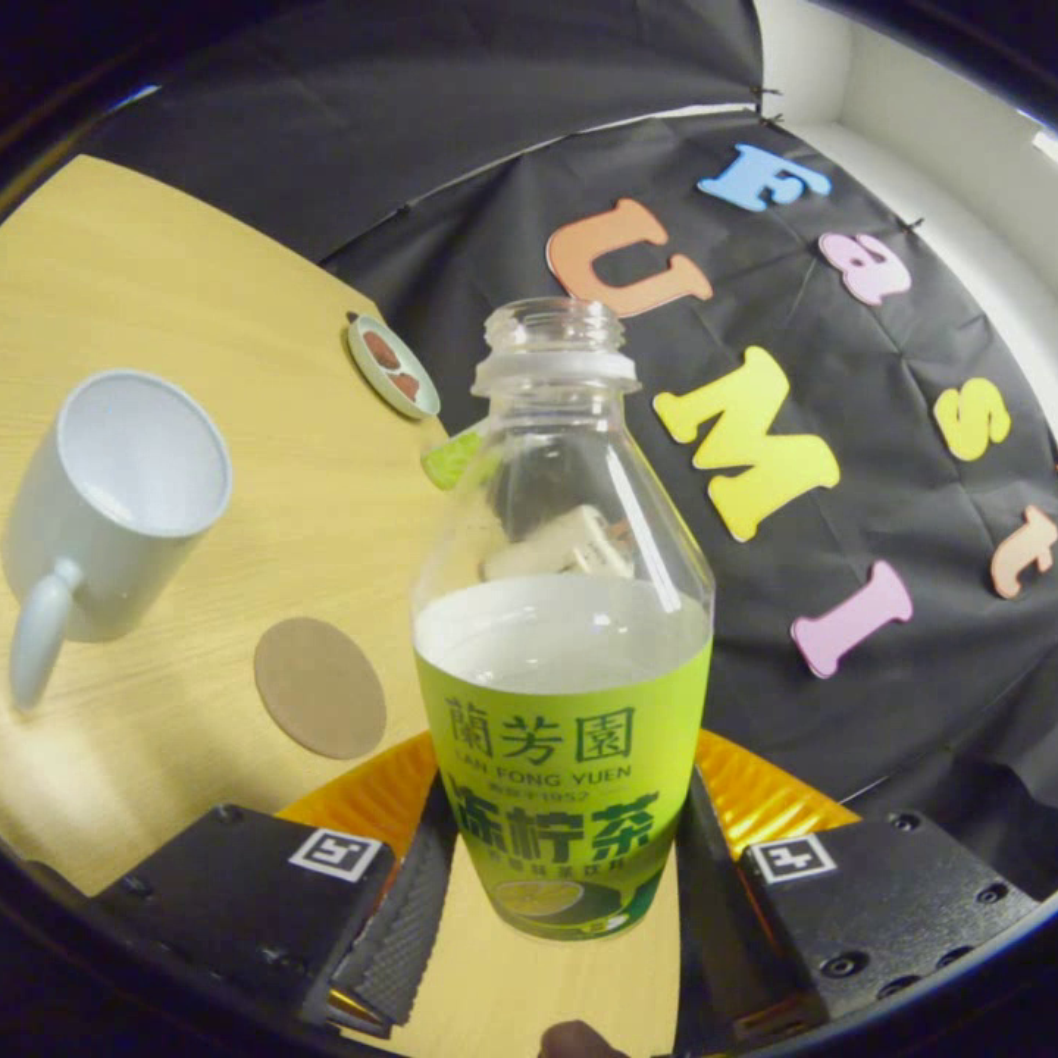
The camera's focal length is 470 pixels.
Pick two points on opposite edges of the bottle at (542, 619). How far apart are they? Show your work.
Real size ≈ 5.9 cm
Edge pixels: (413, 619), (711, 619)
Apparent size = 711 - 413 = 298 px
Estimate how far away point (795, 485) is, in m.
0.826
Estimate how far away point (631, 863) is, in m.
0.088
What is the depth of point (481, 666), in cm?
8.0
